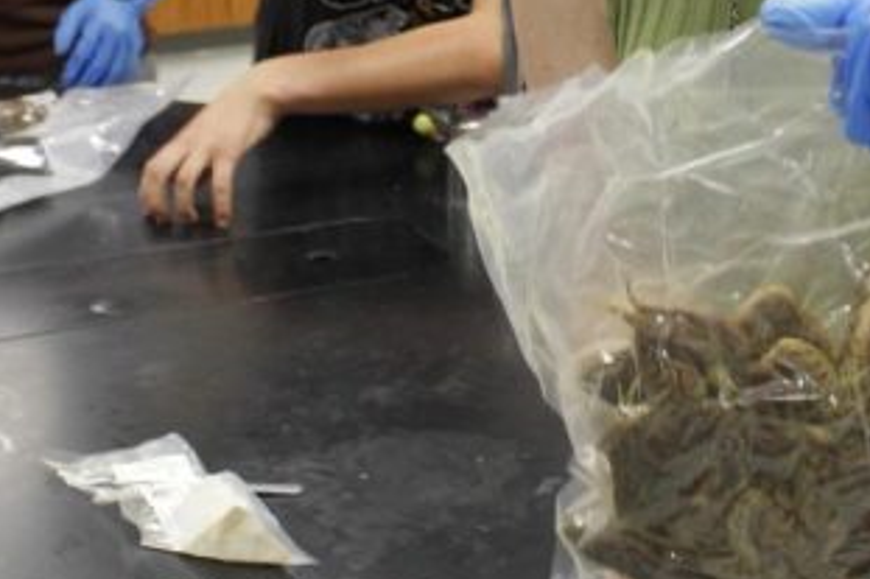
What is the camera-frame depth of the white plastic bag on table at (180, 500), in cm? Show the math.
Opposite edges: (49, 462), (313, 561)
Real size parallel to the image plane ≈ 19.0 cm
Size in the image = √((313 - 49)² + (561 - 462)²) = 282 px
Focal length ≈ 1900 px
Depth = focal length × real size / size in the image = 1900 × 19.0 / 282 = 128.0 cm
